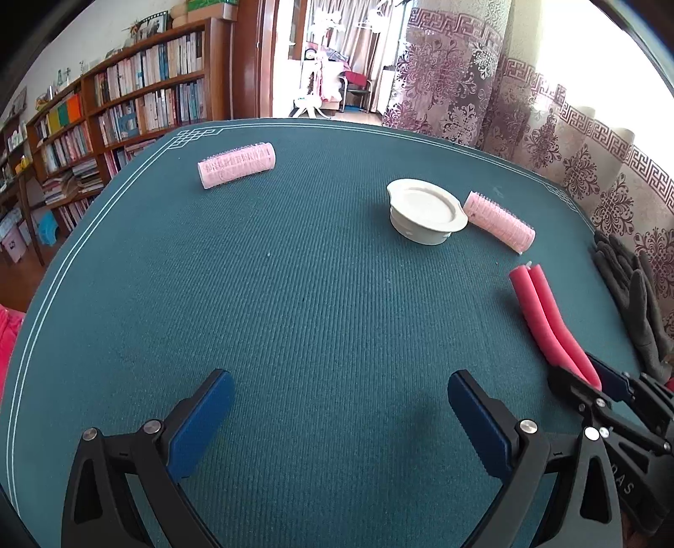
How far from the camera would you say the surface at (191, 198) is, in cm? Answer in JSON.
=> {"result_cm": 19.1}
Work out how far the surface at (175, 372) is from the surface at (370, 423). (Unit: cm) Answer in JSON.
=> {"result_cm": 10.1}
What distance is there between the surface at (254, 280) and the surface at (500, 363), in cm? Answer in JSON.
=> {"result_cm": 15.8}
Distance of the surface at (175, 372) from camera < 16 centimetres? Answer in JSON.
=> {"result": true}
